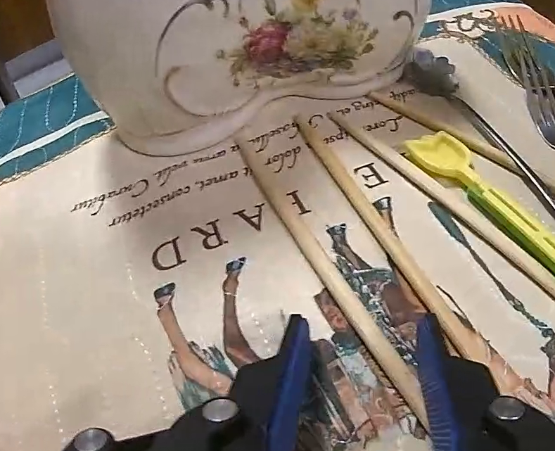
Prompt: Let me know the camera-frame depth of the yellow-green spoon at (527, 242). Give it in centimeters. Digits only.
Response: 13.4

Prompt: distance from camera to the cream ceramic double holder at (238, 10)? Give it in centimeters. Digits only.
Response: 14.5

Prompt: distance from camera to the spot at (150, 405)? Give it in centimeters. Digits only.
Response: 12.3

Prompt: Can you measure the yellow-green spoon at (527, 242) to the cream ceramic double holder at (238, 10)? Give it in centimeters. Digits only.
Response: 13.4

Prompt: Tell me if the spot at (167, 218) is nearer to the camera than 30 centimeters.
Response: yes

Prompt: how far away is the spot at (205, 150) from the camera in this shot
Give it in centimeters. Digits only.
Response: 19.1

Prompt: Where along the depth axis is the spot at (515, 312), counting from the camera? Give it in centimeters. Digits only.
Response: 12.4

